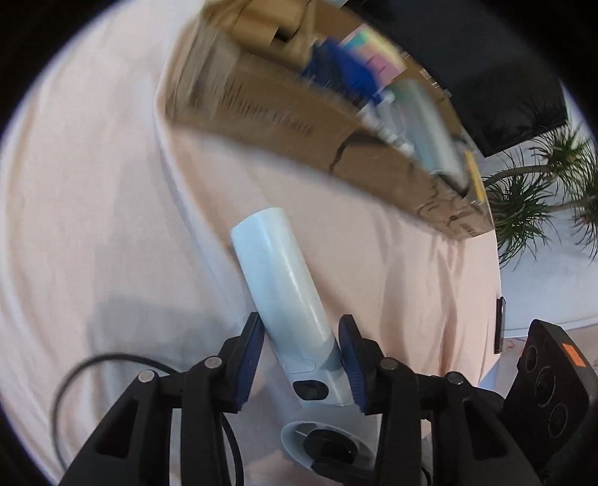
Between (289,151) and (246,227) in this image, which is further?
(289,151)

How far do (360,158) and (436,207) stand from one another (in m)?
0.127

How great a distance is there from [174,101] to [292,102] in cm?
9.2

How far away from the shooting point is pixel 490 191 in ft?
3.327

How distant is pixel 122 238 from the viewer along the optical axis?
0.109 metres

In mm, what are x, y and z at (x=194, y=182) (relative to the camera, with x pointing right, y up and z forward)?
(-70, 47, 136)

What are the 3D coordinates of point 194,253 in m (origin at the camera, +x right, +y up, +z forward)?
(-0.065, 0.000, 0.132)

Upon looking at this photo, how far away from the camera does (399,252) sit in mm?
232

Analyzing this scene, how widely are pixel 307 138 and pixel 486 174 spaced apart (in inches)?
63.29

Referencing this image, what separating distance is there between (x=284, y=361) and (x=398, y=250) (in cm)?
17.8

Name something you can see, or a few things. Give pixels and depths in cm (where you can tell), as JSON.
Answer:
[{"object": "desk", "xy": [93, 206]}, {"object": "black cable", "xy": [111, 357]}, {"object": "switch", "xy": [308, 389], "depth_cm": 10.6}, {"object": "dark screen", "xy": [497, 75]}]

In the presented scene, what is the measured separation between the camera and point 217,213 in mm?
142

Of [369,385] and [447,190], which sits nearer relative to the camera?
[369,385]

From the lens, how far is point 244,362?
0.268 ft

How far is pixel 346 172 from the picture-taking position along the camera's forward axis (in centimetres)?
18.6

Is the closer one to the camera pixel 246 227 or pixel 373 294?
pixel 246 227

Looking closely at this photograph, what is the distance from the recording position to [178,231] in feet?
0.422

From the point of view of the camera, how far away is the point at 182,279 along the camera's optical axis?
12.5cm
